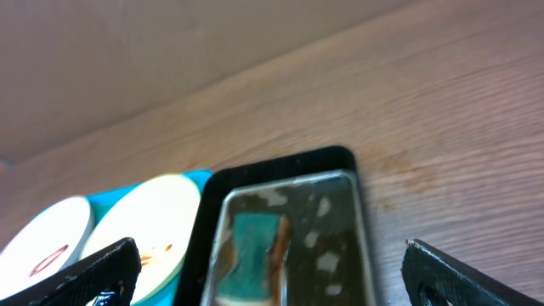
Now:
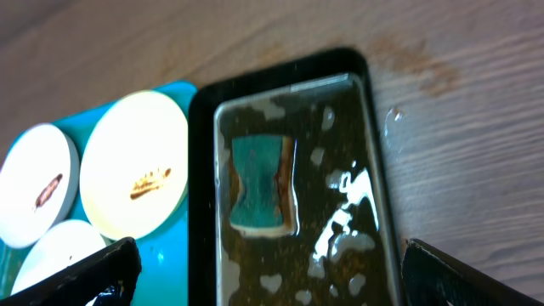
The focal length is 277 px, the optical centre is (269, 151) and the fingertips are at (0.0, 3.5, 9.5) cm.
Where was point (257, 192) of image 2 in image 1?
[249, 265]
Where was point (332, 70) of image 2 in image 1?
[329, 166]
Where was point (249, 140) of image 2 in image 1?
[250, 216]
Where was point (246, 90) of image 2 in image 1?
[255, 179]
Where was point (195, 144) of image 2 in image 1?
[202, 217]
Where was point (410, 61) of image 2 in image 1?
[394, 165]
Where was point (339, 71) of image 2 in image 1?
[335, 168]
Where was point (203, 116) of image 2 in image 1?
[215, 196]
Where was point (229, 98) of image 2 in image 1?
[240, 185]
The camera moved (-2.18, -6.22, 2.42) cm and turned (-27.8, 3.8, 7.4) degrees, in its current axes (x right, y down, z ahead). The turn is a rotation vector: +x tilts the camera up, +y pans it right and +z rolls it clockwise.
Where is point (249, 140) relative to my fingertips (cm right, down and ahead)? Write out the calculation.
Match in image 1: (250, 216)
Lens distortion: small
Without the rotation = (250, 216) rotated by (27.8, -3.8, -7.4) degrees = (231, 82)
Disparity in y = 82 − 140 = -58 px
Pixels from centre = 82 − 151 = -69 px
Depth = (focal length × move down − pixels from centre × move ahead) ÷ disparity = (277 × (-6.22) − (-69) × 2.42) ÷ (-58) = (-1722.94 − (-166.98)) ÷ (-58) = -1555.96 ÷ (-58) = 26.8 cm
Right of the camera = (x − centre x) × depth ÷ focal length = (249 − 269) × 26.8 ÷ 277 = -1.9 cm
Down from the camera = (y − centre y) × depth ÷ focal length = (140 − 151) × 26.8 ÷ 277 = -1.1 cm
Offset = (right, down, depth) − fingertips = (-1.9, -1.1, 26.8) − (0.0, 3.5, 9.5) = (-1.9, -4.6, 17.3) cm
Between the fingers? no
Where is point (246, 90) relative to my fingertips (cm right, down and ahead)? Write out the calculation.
Match in image 1: (255, 179)
Lens distortion: small
Without the rotation = (255, 179) rotated by (27.8, -3.8, -7.4) degrees = (229, 42)
Disparity in y = 42 − 90 = -48 px
Pixels from centre = 42 − 151 = -109 px
Depth = (focal length × move down − pixels from centre × move ahead) ÷ disparity = (277 × (-6.22) − (-109) × 2.42) ÷ (-48) = (-1722.94 − (-263.78)) ÷ (-48) = -1459.16 ÷ (-48) = 30.4 cm
Right of the camera = (x − centre x) × depth ÷ focal length = (246 − 269) × 30.4 ÷ 277 = -2.5 cm
Down from the camera = (y − centre y) × depth ÷ focal length = (90 − 151) × 30.4 ÷ 277 = -6.7 cm
Offset = (right, down, depth) − fingertips = (-2.5, -6.7, 30.4) − (0.0, 3.5, 9.5) = (-2.5, -10.2, 20.9) cm
Between the fingers? no
